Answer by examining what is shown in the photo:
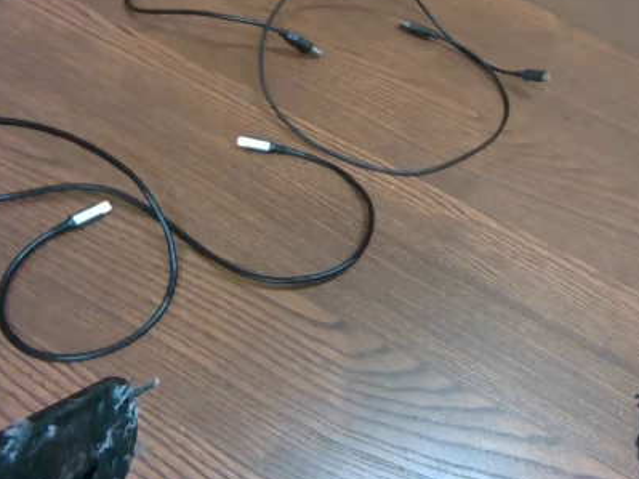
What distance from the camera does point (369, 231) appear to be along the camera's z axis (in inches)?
17.53

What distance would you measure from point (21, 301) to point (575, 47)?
2.120ft

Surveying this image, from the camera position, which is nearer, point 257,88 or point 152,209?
point 152,209

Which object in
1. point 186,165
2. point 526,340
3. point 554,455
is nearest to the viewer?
point 554,455

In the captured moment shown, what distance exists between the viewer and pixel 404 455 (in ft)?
1.161

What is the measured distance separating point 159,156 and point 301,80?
16.3 cm

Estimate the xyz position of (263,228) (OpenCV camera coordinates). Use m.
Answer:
(-0.044, -0.009, 0.441)

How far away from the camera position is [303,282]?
1.368 ft

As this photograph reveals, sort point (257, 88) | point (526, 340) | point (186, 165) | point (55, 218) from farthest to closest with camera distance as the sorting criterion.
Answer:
1. point (257, 88)
2. point (186, 165)
3. point (55, 218)
4. point (526, 340)

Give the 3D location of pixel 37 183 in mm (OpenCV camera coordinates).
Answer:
(-221, -45, 446)

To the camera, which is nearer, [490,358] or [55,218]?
[490,358]

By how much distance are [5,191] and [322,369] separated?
28.4 centimetres

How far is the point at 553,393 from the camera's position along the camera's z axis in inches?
15.04

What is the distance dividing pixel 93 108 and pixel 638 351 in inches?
20.46

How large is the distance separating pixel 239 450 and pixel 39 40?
430 millimetres

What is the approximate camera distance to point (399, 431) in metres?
0.362

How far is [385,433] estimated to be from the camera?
0.361 metres

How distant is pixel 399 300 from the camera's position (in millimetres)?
415

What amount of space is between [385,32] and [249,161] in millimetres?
247

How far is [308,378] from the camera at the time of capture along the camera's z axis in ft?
1.240

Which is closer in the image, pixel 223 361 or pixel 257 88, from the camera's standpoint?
pixel 223 361

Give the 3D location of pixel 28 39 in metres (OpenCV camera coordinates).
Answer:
(-0.274, -0.191, 0.532)

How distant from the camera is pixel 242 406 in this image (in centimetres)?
36.6
